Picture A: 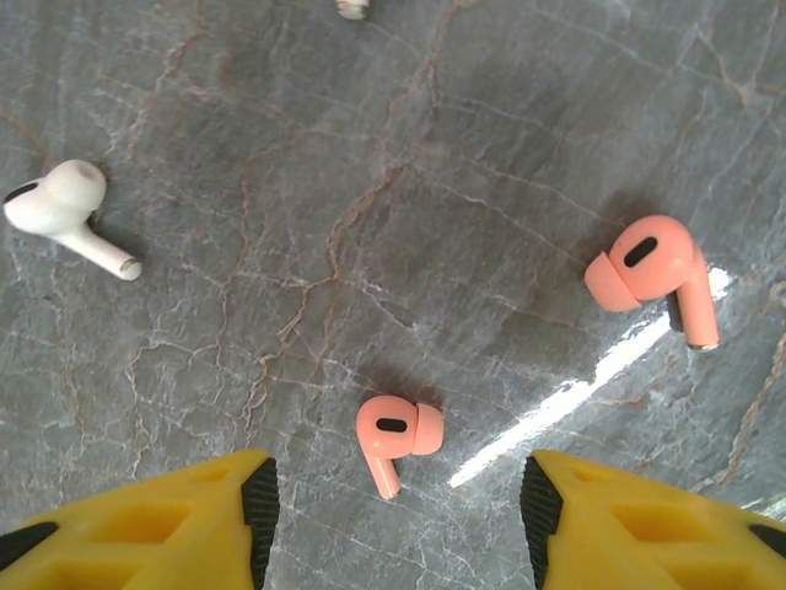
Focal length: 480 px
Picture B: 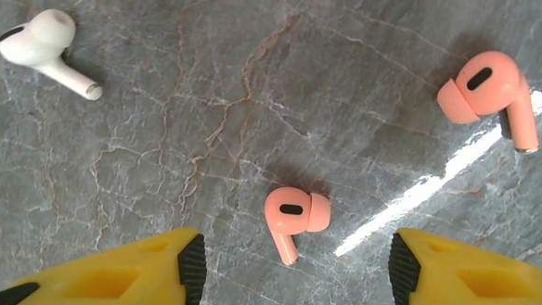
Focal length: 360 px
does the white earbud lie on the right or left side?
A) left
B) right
A)
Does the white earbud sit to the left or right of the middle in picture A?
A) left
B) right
A)
